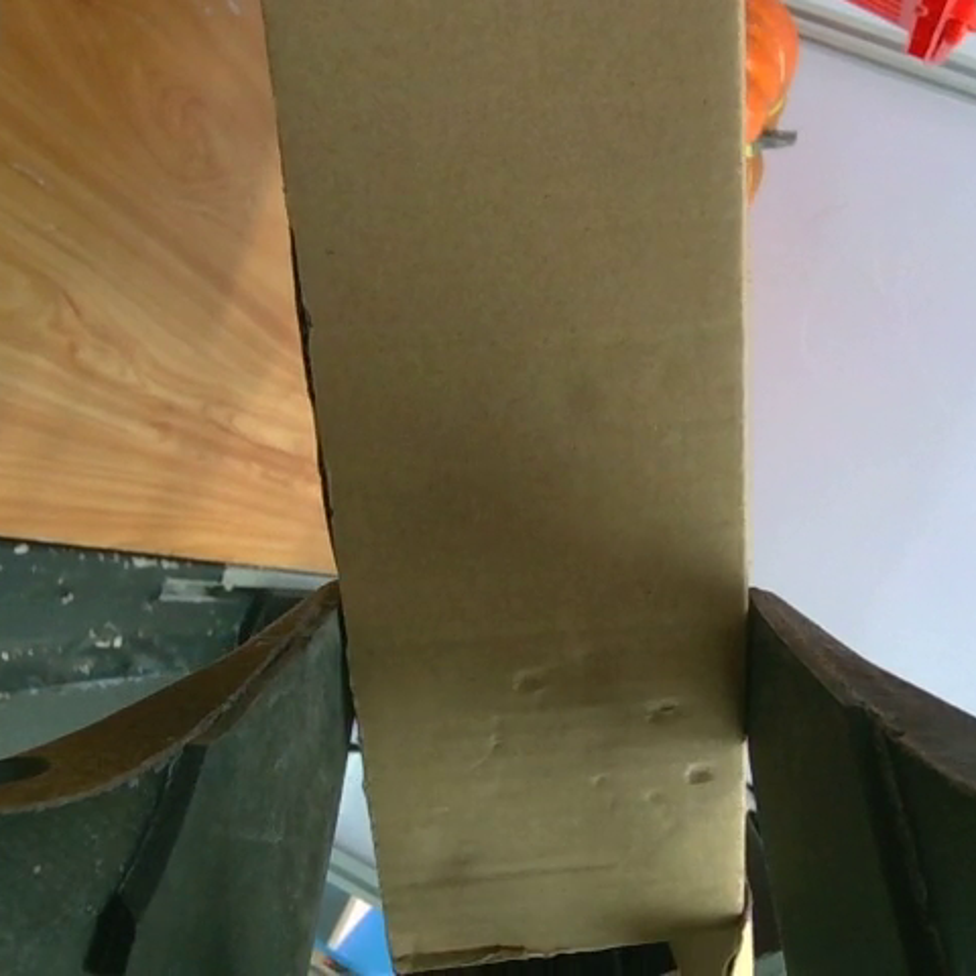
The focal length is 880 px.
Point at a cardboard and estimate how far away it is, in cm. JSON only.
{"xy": [509, 131], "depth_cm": 10.9}
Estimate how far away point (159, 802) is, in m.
0.07
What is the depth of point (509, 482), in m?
0.12
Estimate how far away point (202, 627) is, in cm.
49.0
